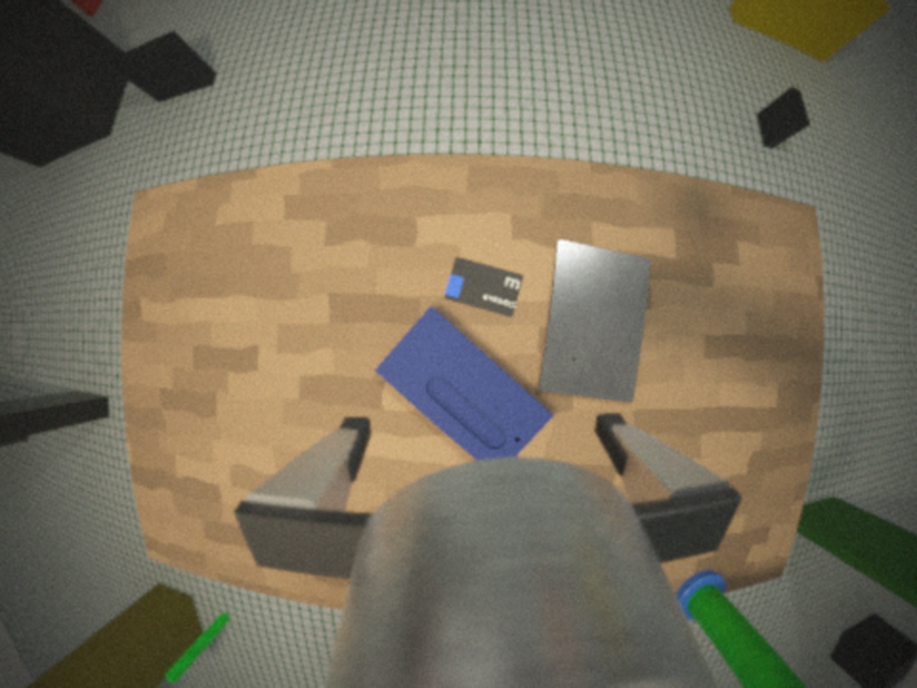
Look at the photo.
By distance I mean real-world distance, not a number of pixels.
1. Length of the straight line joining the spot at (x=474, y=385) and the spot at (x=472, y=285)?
11.9 centimetres.
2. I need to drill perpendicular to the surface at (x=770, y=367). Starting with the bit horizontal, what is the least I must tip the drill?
90°.
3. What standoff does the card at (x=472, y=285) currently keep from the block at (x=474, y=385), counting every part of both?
1.8 centimetres.
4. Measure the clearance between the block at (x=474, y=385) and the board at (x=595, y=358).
0.9 centimetres.
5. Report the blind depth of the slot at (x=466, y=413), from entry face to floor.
0.8 centimetres.
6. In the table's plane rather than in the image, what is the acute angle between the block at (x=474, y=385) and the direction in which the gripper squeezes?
42°.
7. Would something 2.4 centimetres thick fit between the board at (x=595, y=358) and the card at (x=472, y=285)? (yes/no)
Yes.
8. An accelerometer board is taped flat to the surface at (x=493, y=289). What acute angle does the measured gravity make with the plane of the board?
90°.
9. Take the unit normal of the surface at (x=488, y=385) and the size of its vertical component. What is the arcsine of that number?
90°.
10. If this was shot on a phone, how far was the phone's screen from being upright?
88°.
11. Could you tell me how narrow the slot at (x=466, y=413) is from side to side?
2.8 centimetres.
